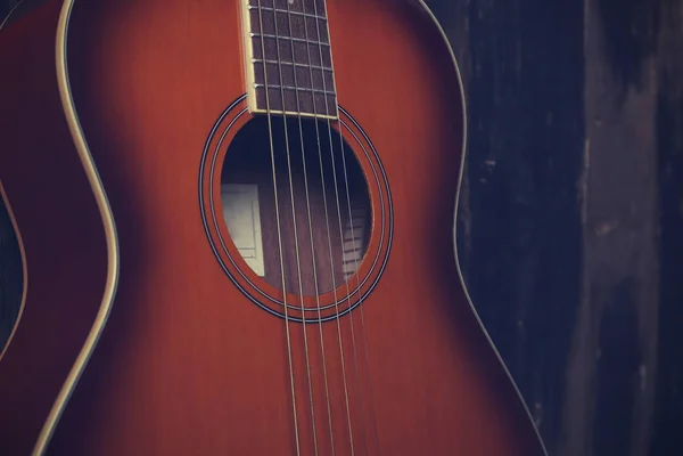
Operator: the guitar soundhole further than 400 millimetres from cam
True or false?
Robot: True.
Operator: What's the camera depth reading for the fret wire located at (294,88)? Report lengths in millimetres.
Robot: 675
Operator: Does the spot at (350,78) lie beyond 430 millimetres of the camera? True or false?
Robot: True.
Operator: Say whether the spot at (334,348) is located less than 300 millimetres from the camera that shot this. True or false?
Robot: False.
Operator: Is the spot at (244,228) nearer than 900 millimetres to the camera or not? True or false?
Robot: True.
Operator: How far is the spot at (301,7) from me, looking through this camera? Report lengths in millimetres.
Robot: 697
